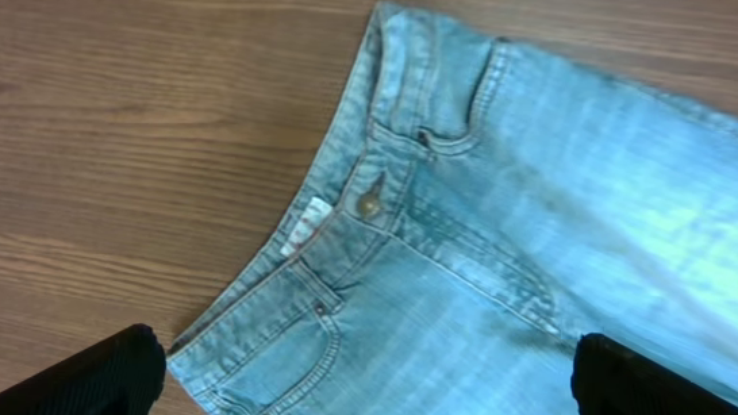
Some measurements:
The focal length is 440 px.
Q: Between the denim shorts near (475,248) and the spot at (660,381), which is at greater depth? Return JSON.
A: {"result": "denim shorts near (475,248)"}
Q: What's the camera's distance to the spot at (157,184), in millimetres? Return JSON.
A: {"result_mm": 343}
Q: How far are the denim shorts near (475,248) and the spot at (571,272) from each other, in millimetres? Return JSON.
A: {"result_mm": 74}
Q: If I'm looking through this camera, how far away is the spot at (341,215), in millimetres? Return JSON.
A: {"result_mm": 336}
Q: From where this photo was taken, how far away is the spot at (65,160), in millimetres? Return JSON.
A: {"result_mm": 346}
Q: How long would a straight line from the spot at (542,7) to the spot at (157,184) be, in millimetres? Return JSON.
A: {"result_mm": 316}
